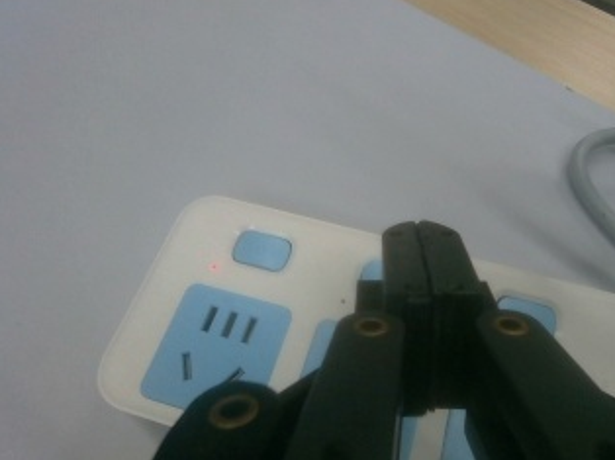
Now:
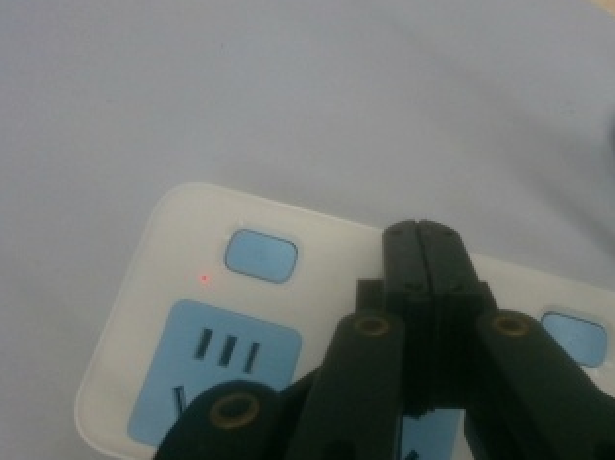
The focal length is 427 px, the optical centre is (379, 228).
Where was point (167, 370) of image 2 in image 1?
[178, 340]
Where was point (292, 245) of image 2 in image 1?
[288, 243]
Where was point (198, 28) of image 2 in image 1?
[224, 95]
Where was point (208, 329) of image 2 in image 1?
[215, 307]
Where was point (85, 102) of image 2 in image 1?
[129, 150]
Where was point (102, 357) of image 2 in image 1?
[125, 329]
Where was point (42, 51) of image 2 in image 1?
[100, 114]
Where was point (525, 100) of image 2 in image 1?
[489, 145]
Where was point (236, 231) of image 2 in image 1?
[243, 232]
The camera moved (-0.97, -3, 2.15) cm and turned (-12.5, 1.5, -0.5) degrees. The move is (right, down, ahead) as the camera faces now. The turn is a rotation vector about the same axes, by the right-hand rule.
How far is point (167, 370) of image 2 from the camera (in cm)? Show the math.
Match in image 1: (178, 340)
Lens distortion: small
Corrected for the turn = (178, 340) rotated by (12.5, -1.5, 0.5) degrees = (170, 243)
Parallax in y = 243 - 370 = -127 px
Pixels from centre = 243 - 228 = 15 px
Depth = (focal length * move down - pixels from centre * move ahead) / parallax = (427 * (-3) - 15 * 2.15) / (-127) = (-1281 - 32.25) / (-127) = -1313.25 / (-127) = 10.3 cm
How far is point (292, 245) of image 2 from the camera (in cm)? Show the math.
Match in image 1: (288, 243)
Lens distortion: small
Corrected for the turn = (288, 243) rotated by (12.5, -1.5, 0.5) degrees = (275, 148)
Parallax in y = 148 - 245 = -97 px
Pixels from centre = 148 - 228 = -80 px
Depth = (focal length * move down - pixels from centre * move ahead) / parallax = (427 * (-3) - (-80) * 2.15) / (-97) = (-1281 - (-172)) / (-97) = -1109 / (-97) = 11.4 cm
